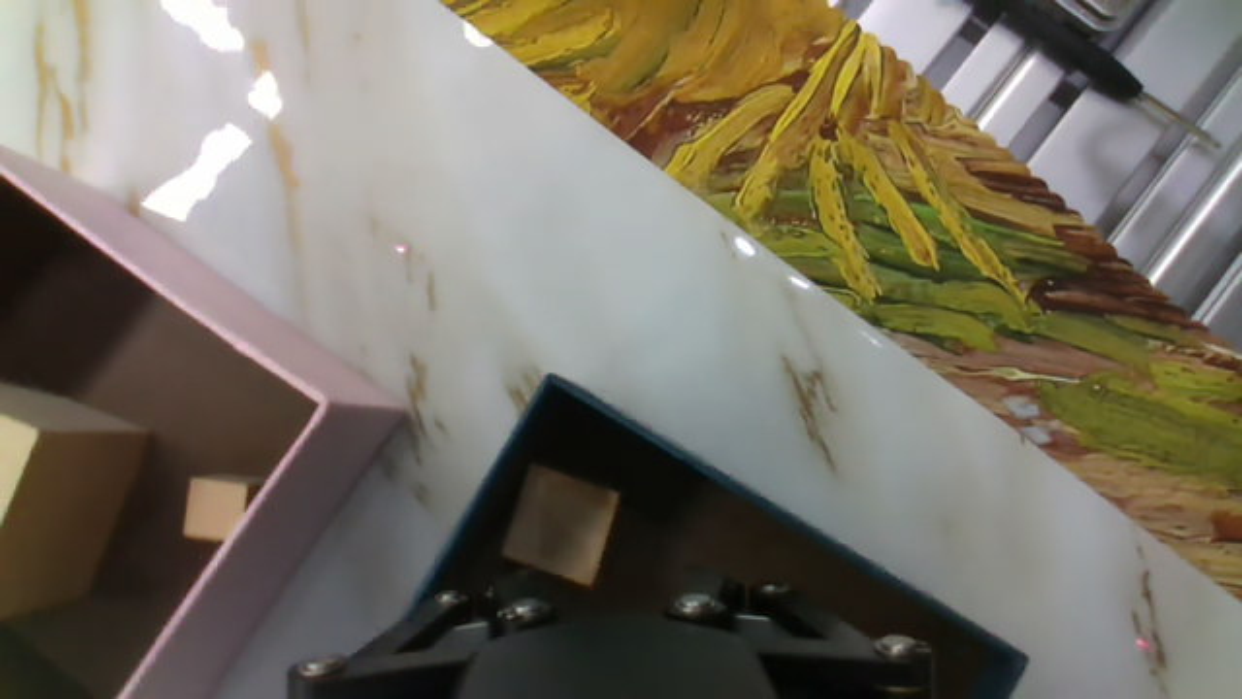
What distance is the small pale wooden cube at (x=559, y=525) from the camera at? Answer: About 28.4 centimeters.
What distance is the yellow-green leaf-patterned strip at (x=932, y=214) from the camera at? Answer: About 31.2 centimeters.
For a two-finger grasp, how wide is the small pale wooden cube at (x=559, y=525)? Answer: 3.1 centimeters, roughly.
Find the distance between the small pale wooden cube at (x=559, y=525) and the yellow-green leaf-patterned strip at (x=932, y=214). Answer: About 16.9 centimeters.
